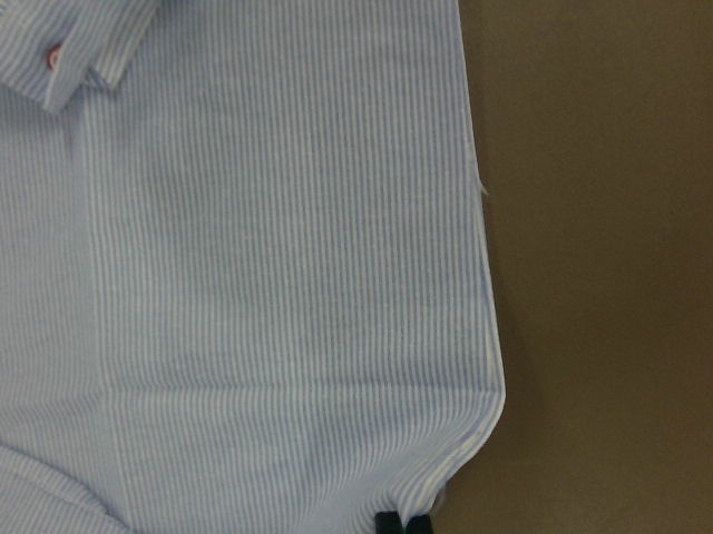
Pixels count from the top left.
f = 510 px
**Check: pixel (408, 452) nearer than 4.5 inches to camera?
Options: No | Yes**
No

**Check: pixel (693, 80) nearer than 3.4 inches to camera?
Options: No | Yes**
No

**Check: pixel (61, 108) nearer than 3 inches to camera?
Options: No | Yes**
No

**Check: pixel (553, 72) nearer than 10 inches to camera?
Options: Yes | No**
Yes

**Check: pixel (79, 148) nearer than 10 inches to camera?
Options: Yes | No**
Yes

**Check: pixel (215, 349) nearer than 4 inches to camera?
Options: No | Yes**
No

